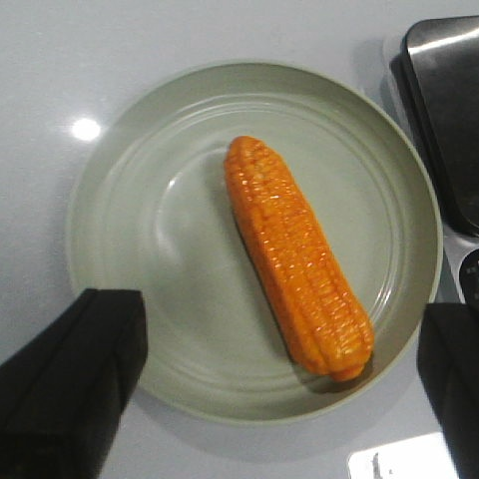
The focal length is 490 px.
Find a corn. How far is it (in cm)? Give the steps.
Pixel: (324, 324)
Edges: (240, 137), (348, 379)
Span in the image = √((348 − 240)² + (379 − 137)²) = 265 px
Real span ≈ 13.4 cm
Depth = focal length × real span ÷ span in the image = 490 × 13.4 ÷ 265 = 24.8 cm
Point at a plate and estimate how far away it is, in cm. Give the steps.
Pixel: (152, 230)
Edges: (154, 90), (362, 390)
Span in the image = √((362 − 154)² + (390 − 90)²) = 365 px
Real span ≈ 19.3 cm
Depth = focal length × real span ÷ span in the image = 490 × 19.3 ÷ 365 = 25.9 cm
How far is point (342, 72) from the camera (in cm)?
33.0
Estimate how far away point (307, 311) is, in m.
0.231
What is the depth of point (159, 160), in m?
0.276
